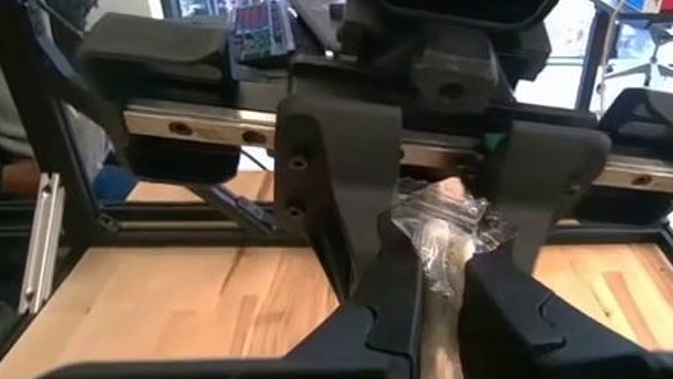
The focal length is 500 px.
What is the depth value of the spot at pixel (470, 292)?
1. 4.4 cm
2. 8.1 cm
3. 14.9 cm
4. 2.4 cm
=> 2
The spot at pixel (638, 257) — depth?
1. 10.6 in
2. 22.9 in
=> 2
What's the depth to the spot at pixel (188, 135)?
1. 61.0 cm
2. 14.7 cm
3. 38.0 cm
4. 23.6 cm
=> 2
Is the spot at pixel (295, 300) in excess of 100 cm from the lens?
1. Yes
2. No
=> 2
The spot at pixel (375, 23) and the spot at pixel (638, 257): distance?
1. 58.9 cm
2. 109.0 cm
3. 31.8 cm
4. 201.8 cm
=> 1
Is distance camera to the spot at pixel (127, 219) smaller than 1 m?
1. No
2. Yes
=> 2
